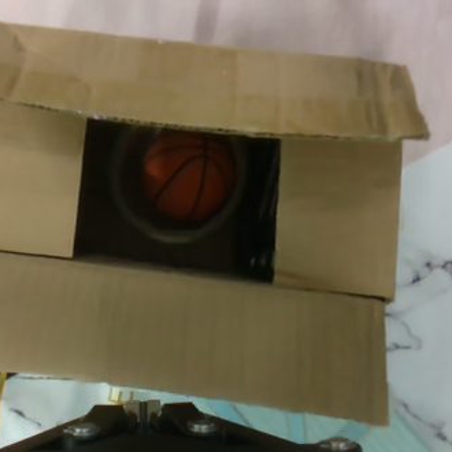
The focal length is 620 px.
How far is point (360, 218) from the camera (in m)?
0.301
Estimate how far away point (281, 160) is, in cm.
30.6
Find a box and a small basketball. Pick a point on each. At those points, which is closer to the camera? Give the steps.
Box: pixel (45, 310), depth ≈ 28.5 cm
Small basketball: pixel (188, 171), depth ≈ 37.0 cm
Compare the depths: 28.5 < 37.0
Answer: box
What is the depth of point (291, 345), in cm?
28.7
